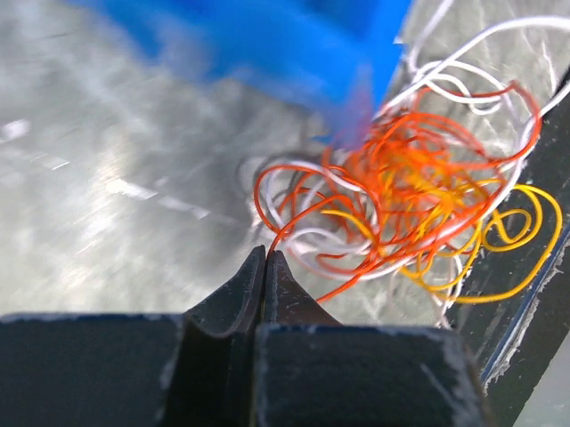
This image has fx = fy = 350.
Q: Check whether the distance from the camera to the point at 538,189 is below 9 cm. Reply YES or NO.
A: NO
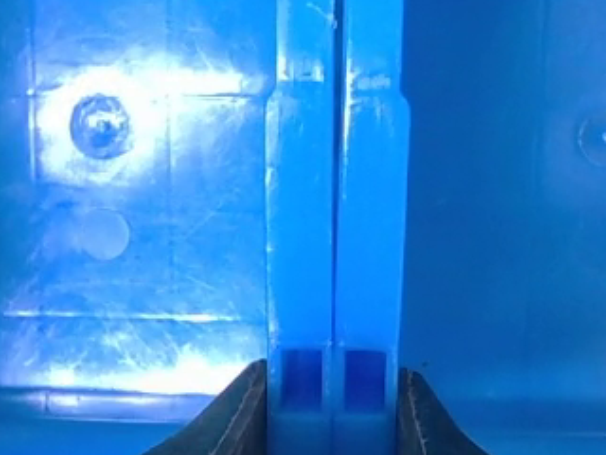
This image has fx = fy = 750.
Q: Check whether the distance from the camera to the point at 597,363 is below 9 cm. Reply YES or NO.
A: NO
